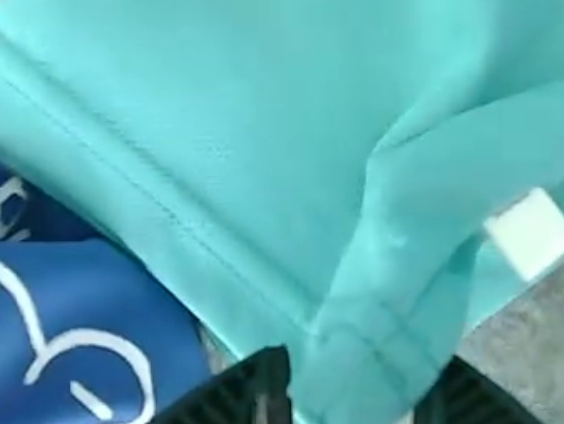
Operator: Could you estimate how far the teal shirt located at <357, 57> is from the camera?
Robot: ~177mm
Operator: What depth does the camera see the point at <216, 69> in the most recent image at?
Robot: ~179mm
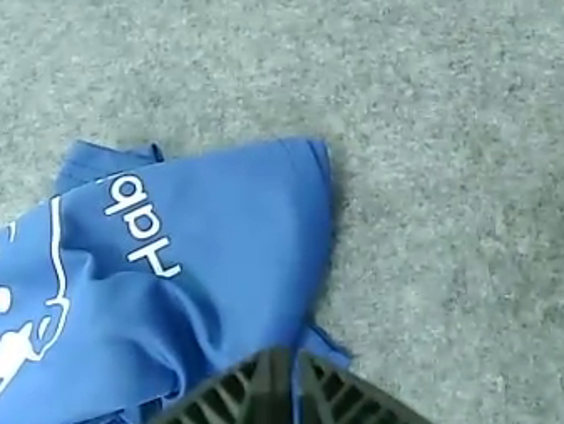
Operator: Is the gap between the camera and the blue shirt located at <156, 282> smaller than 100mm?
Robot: No
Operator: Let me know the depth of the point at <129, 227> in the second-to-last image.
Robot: ~180mm
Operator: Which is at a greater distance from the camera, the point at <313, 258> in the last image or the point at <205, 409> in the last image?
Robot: The point at <313, 258> in the last image
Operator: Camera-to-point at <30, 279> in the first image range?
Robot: ~158mm
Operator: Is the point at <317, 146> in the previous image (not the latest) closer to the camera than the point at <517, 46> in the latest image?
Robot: Yes
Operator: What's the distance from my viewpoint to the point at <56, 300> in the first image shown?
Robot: ~160mm
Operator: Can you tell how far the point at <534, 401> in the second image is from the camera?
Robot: ~298mm
